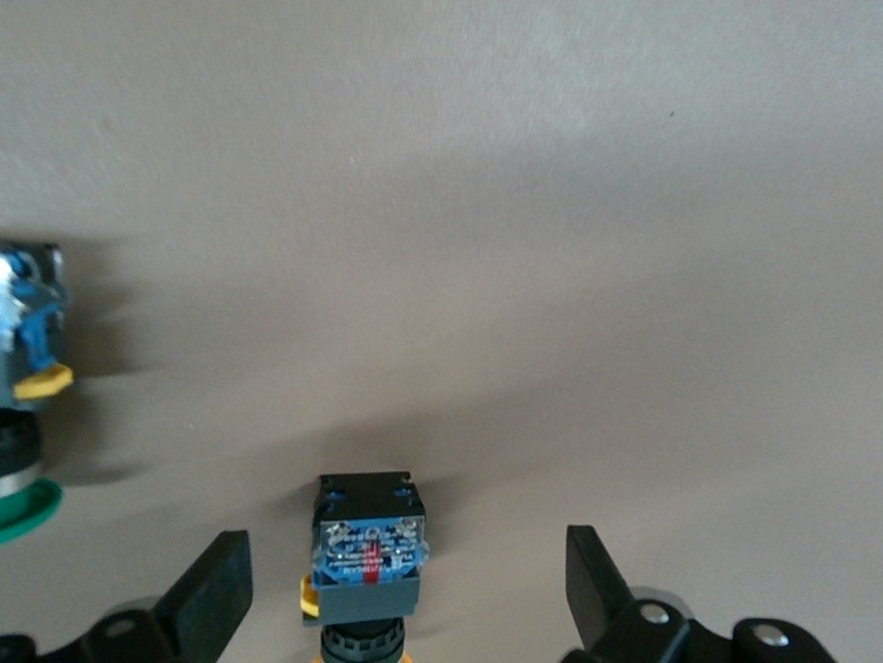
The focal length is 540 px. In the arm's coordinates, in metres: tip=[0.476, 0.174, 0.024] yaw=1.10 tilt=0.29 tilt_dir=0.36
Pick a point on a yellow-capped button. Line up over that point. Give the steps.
Yellow-capped button: at (367, 546)
Where the gripper would land: (407, 521)
Gap right in the image ≈ -0.013 m
Gap up in the image ≈ -0.007 m
Image right, in the arm's axes = (cos(yaw), sin(yaw)) = (cos(1.10), sin(1.10)) = (0.454, 0.891)
Image up, in the arm's axes = (-sin(yaw), cos(yaw)) = (-0.891, 0.454)
Move = gap right × image right + gap up × image up = -0.013 × (0.454, 0.891) + (-0.007) × (-0.891, 0.454) = (0.000, -0.015) m
New position = tip + move = (0.476, 0.174) + (0.000, -0.015) = (0.476, 0.159) m
Distance to move = √(0.000² + (-0.015)²) = 0.015 m
Already lined up (within 0.02 m)? 0.015 < 0.02, so yes
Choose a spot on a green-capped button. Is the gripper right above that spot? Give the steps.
Green-capped button: at (25, 415)
Where the gripper would land: (407, 521)
Gap right in the image ≈ -0.102 m
Gap up in the image ≈ 0.048 m
Image right, in the arm's axes = (cos(yaw), sin(yaw)) = (cos(1.10), sin(1.10)) = (0.454, 0.891)
Image up, in the arm's axes = (-sin(yaw), cos(yaw)) = (-0.891, 0.454)
Move = gap right × image right + gap up × image up = -0.102 × (0.454, 0.891) + 0.048 × (-0.891, 0.454) = (-0.089, -0.069) m
New position = tip + move = (0.476, 0.174) + (-0.089, -0.069) = (0.387, 0.105) m
Distance to move = √((-0.089)² + (-0.069)²) = 0.113 m
Lined up (within 0.02 m)? 0.113 ≥ 0.02, so no
